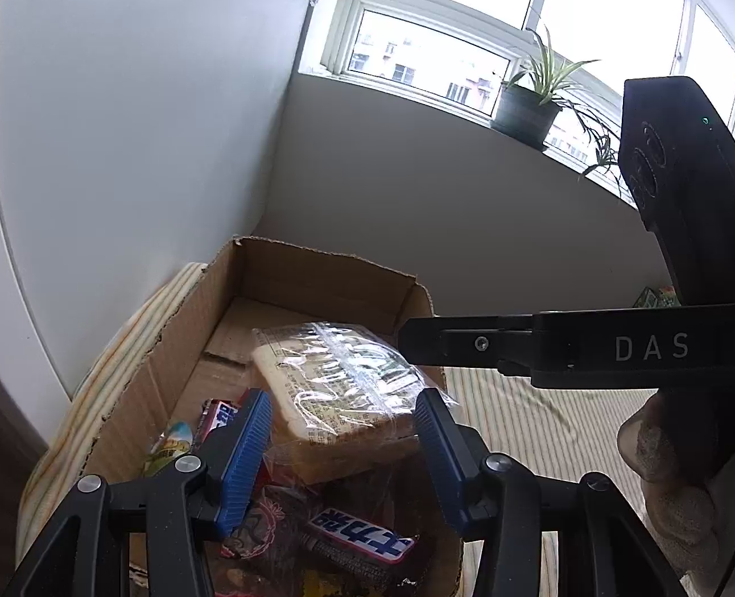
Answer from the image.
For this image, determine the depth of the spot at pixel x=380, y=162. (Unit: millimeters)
674 mm
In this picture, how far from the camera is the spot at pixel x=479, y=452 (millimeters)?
81 mm
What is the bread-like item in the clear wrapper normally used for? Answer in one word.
Eating
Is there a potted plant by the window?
Yes, there is.
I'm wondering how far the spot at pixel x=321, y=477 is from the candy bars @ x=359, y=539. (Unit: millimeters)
37 mm
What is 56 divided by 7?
It's 8.
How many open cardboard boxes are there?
There is one open cardboard box.
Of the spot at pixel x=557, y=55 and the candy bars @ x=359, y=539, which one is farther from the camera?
the spot at pixel x=557, y=55
